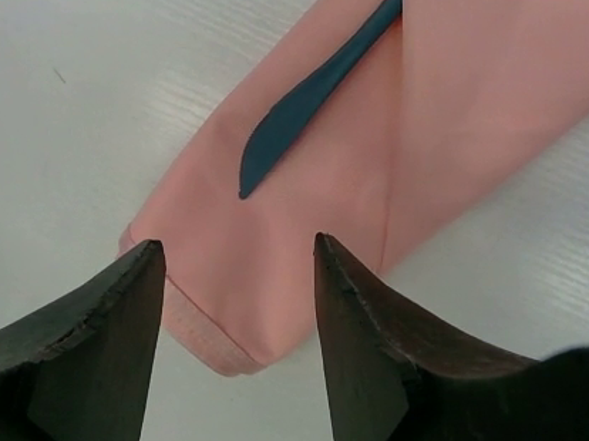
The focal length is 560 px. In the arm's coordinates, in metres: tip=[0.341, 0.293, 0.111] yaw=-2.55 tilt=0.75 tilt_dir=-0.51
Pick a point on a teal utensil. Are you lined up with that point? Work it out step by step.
Teal utensil: pixel (315, 96)
Spot straight below the gripper: (311, 192)
Error right in the picture ≈ 0.002 m
Error up in the picture ≈ 0.035 m
Picture right, in the arm's axes = (cos(yaw), sin(yaw)) = (cos(-2.55), sin(-2.55)) = (-0.830, -0.558)
Picture up, in the arm's axes = (-sin(yaw), cos(yaw)) = (0.558, -0.830)
Move = error right × picture right + error up × picture up = 0.002 × (-0.830, -0.558) + 0.035 × (0.558, -0.830) = (0.018, -0.030) m
New position = tip + move = (0.341, 0.293) + (0.018, -0.030) = (0.359, 0.263) m
Distance to move = √(0.018² + (-0.030)²) = 0.035 m
Lined up (within 0.02 m)? 0.035 ≥ 0.02, so no
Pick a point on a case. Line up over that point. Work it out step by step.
Case: pixel (483, 44)
Spot straight below the gripper: (311, 192)
Error right in the picture ≈ 0.055 m
Error up in the picture ≈ 0.052 m
Picture right, in the arm's axes = (cos(yaw), sin(yaw)) = (cos(-2.55), sin(-2.55)) = (-0.830, -0.558)
Picture up, in the arm's axes = (-sin(yaw), cos(yaw)) = (0.558, -0.830)
Move = error right × picture right + error up × picture up = 0.055 × (-0.830, -0.558) + 0.052 × (0.558, -0.830) = (-0.017, -0.074) m
New position = tip + move = (0.341, 0.293) + (-0.017, -0.074) = (0.324, 0.219) m
Distance to move = √((-0.017)² + (-0.074)²) = 0.076 m
Lined up before the move (within 0.02 m)? 0.076 ≥ 0.02, so no
